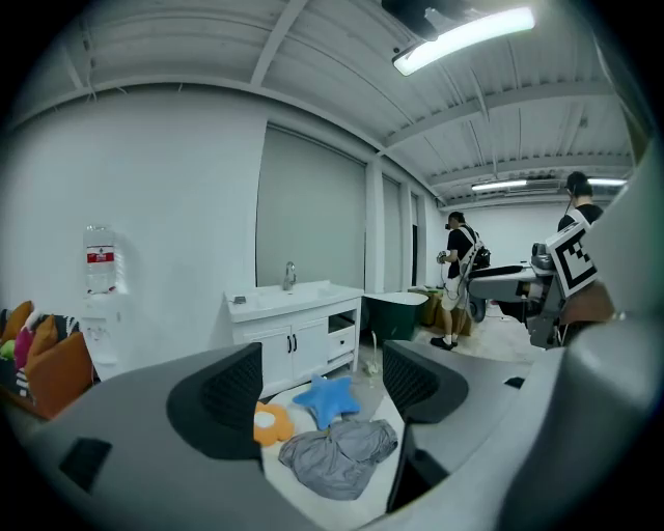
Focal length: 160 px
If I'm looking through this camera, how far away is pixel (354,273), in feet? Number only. 7.0
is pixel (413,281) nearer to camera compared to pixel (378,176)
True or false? False.
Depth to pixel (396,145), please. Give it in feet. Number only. 6.0
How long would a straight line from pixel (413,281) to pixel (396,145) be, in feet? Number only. 9.2
